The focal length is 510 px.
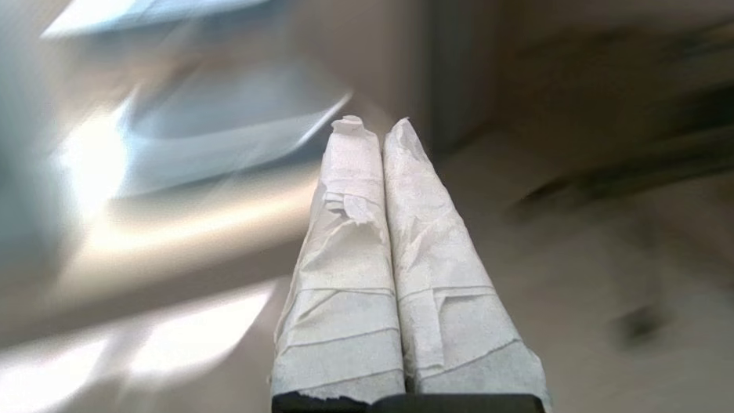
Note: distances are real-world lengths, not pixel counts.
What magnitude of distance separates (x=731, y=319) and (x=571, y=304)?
47.8cm

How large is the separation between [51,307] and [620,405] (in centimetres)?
141.4

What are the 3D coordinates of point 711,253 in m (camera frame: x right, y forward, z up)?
(1.201, 1.859, -0.162)

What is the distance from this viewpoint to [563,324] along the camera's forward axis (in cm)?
165.4

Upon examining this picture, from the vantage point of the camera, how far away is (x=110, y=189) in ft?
2.08

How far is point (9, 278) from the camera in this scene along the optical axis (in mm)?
531

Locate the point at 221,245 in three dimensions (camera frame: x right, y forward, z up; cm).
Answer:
(-17.6, 60.8, -4.7)

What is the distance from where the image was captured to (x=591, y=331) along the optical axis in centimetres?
162.7

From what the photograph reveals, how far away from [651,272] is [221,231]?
67.29 inches

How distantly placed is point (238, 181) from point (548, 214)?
1700mm

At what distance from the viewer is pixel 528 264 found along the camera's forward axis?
1.87m

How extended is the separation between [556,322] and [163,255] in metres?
1.39

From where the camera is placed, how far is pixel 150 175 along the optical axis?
2.195 feet

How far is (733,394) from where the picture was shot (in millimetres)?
1478

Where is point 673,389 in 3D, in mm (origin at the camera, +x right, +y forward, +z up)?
(840, 1476, -503)

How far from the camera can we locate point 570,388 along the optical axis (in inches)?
57.65

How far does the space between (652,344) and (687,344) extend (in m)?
0.10

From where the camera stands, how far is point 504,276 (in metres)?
1.82
